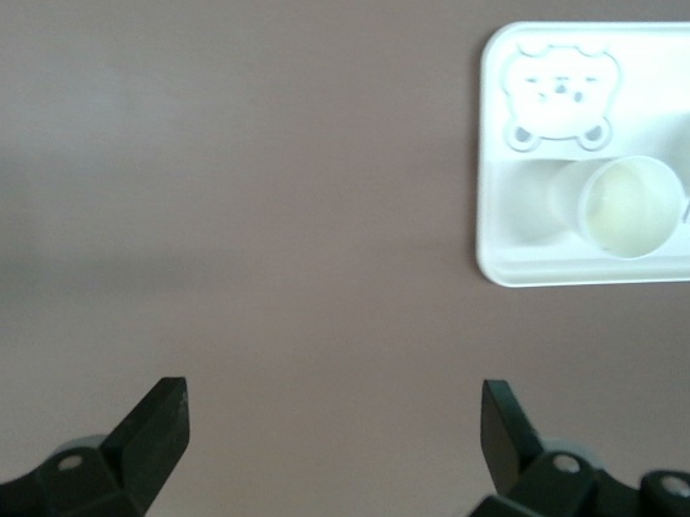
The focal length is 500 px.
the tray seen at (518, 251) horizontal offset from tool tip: right by 0.144 m
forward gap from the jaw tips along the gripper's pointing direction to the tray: 0.278 m
